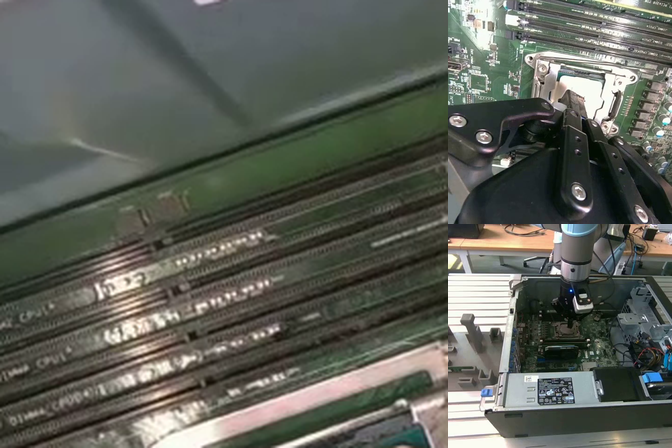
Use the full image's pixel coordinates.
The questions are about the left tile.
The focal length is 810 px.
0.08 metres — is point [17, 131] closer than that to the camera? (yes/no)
No.

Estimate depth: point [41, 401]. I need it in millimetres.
185 millimetres.

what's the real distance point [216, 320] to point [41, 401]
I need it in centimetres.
4.3 centimetres.

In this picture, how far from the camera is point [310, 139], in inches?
6.9 inches.

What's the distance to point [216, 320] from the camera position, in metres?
0.178 metres.

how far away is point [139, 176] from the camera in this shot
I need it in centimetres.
18.1 centimetres.

